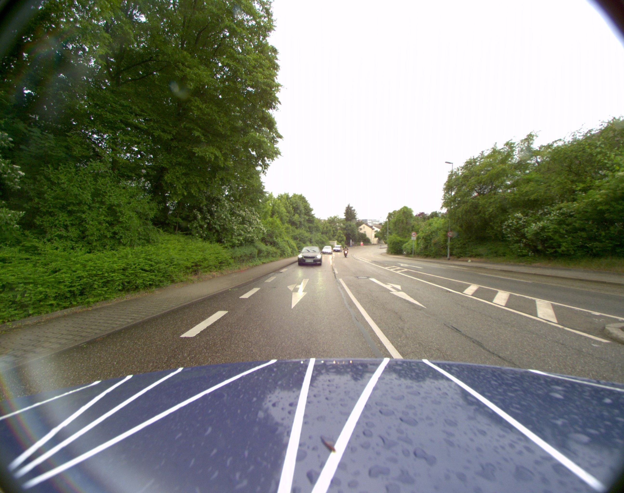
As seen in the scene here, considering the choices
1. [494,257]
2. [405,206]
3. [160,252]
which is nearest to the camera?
[160,252]

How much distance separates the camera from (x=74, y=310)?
5132mm

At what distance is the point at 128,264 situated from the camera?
5.92 meters

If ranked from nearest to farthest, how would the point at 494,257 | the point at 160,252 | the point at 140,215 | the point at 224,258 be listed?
the point at 140,215 < the point at 160,252 < the point at 224,258 < the point at 494,257

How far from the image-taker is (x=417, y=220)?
176ft

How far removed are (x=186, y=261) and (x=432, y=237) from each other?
28.6 meters

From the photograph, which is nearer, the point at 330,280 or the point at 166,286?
the point at 166,286

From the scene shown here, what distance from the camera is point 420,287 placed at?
9.04 m

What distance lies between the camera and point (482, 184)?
17730mm

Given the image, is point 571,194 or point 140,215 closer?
point 140,215

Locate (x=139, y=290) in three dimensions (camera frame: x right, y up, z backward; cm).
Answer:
(-523, -126, -662)

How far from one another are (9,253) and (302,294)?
7329mm

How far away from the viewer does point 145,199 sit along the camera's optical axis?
8906mm

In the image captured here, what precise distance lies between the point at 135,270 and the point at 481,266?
2200 cm

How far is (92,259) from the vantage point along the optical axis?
5899mm

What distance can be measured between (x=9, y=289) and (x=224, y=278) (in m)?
6.78

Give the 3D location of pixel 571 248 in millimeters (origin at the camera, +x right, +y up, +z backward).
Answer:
(14567, 29, -12353)

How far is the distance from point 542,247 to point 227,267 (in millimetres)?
19538

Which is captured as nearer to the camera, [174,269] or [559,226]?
[174,269]

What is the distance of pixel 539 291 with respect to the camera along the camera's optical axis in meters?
8.33

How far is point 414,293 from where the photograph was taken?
7.99 m

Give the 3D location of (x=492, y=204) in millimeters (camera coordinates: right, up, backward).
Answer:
(14097, 3499, -17262)

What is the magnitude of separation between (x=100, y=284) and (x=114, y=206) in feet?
7.37
